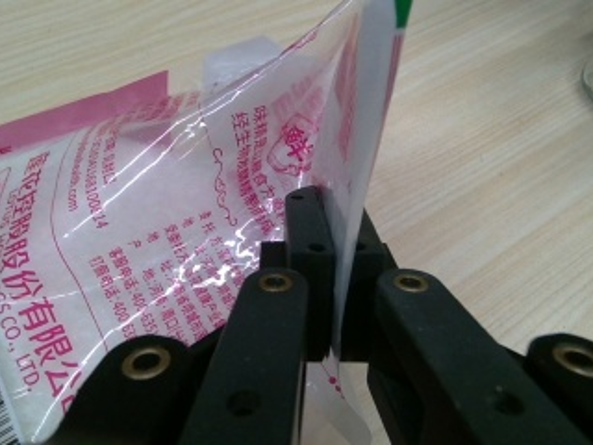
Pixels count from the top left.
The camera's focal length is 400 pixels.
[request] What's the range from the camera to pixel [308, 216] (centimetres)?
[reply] Its depth is about 9.6cm.
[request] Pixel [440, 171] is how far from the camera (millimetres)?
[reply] About 175mm from the camera.
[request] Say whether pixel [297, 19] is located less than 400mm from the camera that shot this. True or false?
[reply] true
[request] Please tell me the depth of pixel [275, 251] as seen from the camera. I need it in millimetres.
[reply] 94mm or so.
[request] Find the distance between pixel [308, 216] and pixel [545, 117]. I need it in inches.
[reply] I'd say 6.3in.
